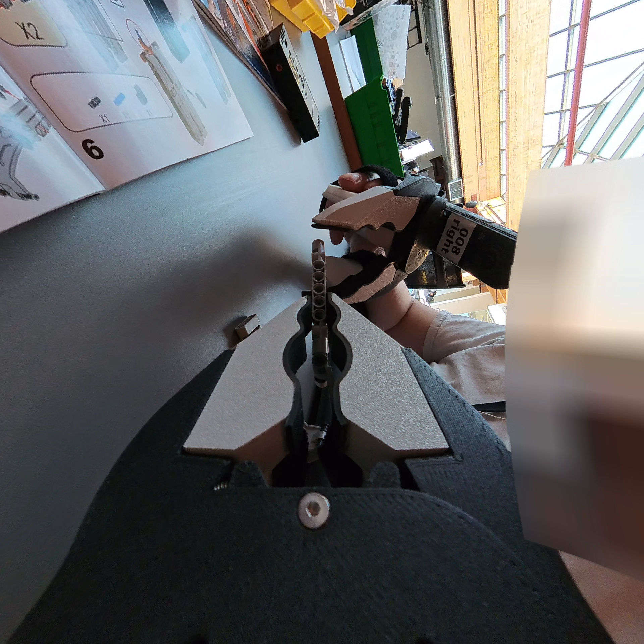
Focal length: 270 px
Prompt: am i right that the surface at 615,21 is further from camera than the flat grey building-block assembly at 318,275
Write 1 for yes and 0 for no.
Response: 1

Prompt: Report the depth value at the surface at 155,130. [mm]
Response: Somewhere near 142 mm.

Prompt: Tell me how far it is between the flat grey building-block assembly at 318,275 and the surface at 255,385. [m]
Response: Around 0.082 m, point to point.

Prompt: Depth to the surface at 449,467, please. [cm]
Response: The surface at 449,467 sits about 6.1 cm away.

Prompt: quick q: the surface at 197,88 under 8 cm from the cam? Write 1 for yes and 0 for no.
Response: 0

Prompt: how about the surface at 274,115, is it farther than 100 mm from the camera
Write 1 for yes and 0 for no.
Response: 1

